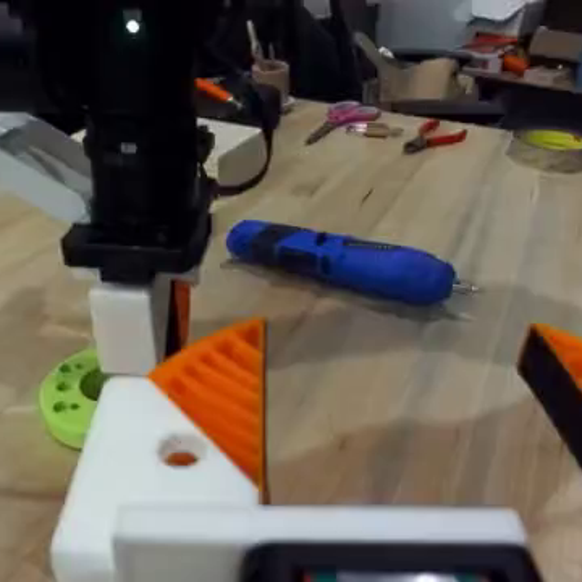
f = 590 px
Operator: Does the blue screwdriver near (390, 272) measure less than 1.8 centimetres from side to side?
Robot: No
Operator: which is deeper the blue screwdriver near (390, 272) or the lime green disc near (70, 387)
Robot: The blue screwdriver
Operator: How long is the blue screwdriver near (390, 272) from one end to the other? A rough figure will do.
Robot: 23 centimetres
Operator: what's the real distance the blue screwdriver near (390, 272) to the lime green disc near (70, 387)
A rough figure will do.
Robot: 26 centimetres
